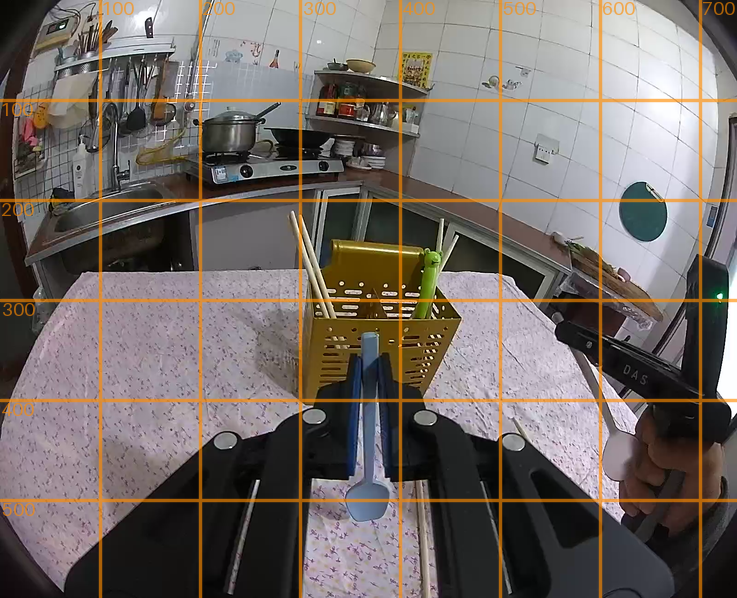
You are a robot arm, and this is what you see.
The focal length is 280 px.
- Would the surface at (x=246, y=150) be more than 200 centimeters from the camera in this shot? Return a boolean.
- false
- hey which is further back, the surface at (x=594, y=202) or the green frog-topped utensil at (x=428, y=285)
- the surface at (x=594, y=202)
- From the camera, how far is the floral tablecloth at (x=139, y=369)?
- approx. 26.4 centimeters
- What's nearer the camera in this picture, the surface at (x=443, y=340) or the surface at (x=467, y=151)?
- the surface at (x=443, y=340)
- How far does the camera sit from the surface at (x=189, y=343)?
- approx. 32.5 centimeters
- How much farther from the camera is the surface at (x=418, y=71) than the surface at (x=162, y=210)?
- approx. 81.9 centimeters
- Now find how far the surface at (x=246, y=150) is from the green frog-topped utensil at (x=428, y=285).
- approx. 107.9 centimeters
